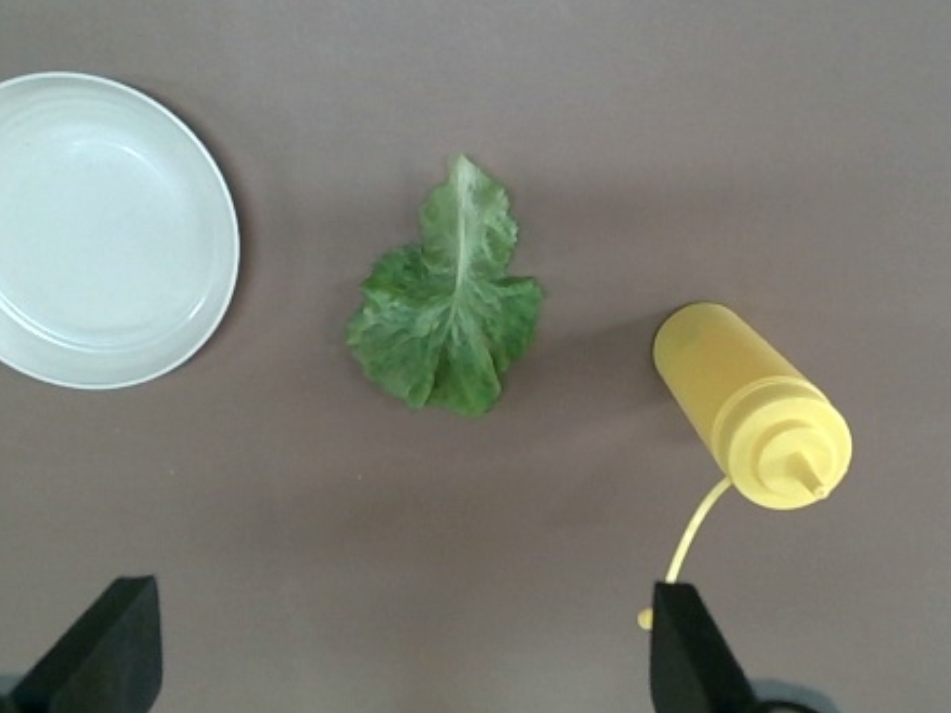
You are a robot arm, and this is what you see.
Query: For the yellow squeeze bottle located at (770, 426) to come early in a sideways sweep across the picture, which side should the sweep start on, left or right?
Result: right
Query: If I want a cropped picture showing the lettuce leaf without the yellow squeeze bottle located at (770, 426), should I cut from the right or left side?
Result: right
